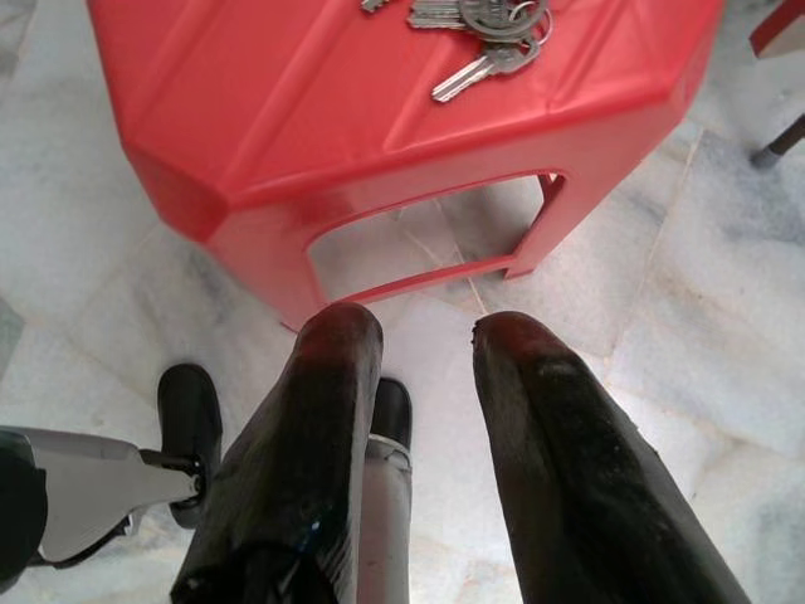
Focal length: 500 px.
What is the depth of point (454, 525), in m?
0.609
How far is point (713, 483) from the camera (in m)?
0.617
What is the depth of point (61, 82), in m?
0.655
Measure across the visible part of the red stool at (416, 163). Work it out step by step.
Real size ≈ 24.6 cm
Opposite edges: (132, 163), (637, 163)
Apparent size = 637 - 132 = 505 px
